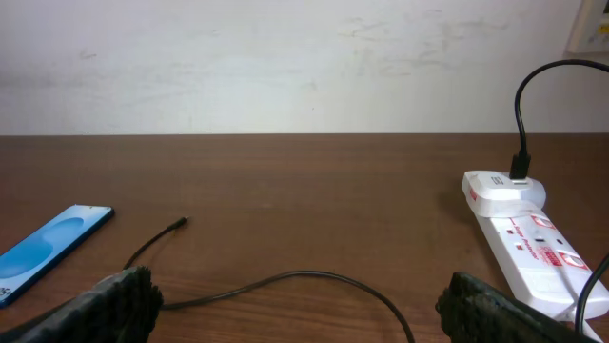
If the robot turns its camera a little to the left, does the phone at [36, 253] move toward the middle of the view?
A. yes B. no
-> A
Someone behind the camera is looking at the white adapter at [546, 272]. Which way should they turn their head to see the phone at [36, 253], right or left?
A. left B. right
-> A
